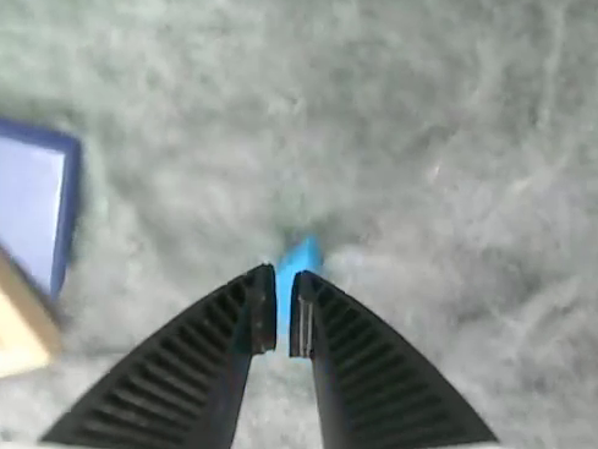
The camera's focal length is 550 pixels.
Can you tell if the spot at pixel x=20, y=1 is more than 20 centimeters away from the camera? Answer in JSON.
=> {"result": false}
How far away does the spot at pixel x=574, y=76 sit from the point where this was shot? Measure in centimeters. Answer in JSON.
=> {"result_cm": 12.8}
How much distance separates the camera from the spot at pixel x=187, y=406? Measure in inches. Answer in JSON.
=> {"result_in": 3.5}
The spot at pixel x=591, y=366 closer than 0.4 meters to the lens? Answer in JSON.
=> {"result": true}
